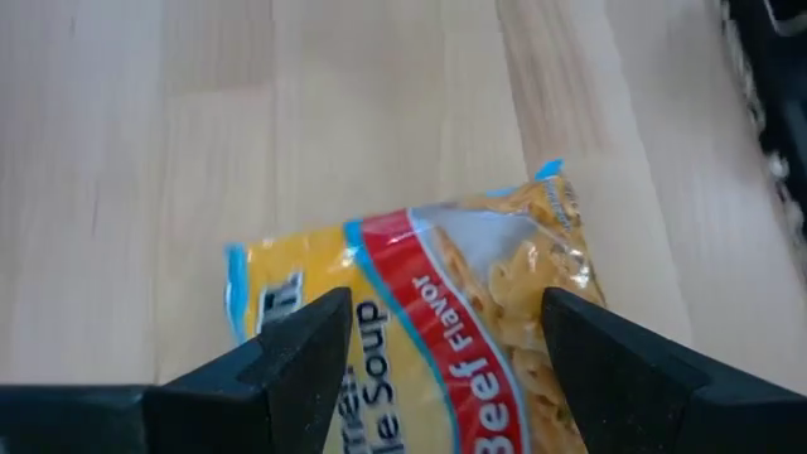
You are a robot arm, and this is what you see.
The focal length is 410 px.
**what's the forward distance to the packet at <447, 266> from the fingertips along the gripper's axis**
Around 1.0 centimeters to go.

